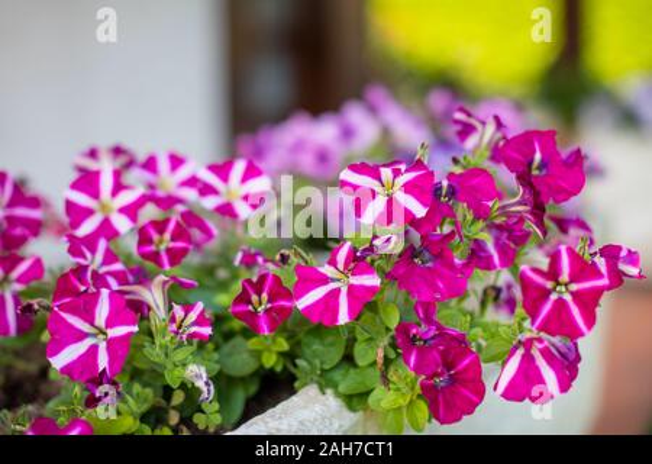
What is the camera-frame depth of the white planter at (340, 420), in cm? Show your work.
Opposite edges: (226, 434), (603, 332)
Physical size across the view ~ 41.2 cm
Size in pixels = sqrt((603 - 226)**2 + (434 - 332)**2) = 391 px
Focal length ~ 890 px
Depth = focal length * physical size / size in pixels = 890 * 41.2 / 391 = 93.8 cm
